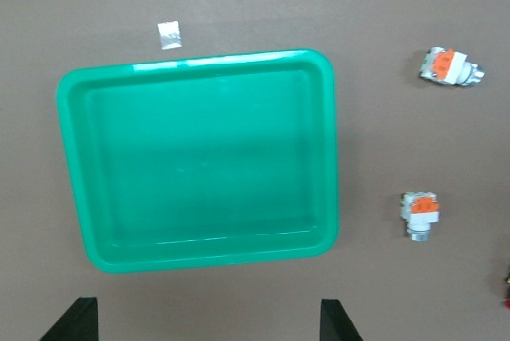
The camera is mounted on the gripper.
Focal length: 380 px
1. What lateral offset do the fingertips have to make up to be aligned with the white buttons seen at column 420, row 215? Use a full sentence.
The lateral move that lines the hand up with the white buttons seen at column 420, row 215 is 25.9 cm to the right.
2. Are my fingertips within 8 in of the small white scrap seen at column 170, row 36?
no
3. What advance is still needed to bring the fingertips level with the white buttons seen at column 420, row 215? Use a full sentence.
Depth-wise, along the approach, the white buttons seen at column 420, row 215 lies in front of the fingers by 33.7 cm.
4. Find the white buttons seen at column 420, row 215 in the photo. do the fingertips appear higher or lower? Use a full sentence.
In the photo, the fingertips appear lower than the white buttons seen at column 420, row 215.
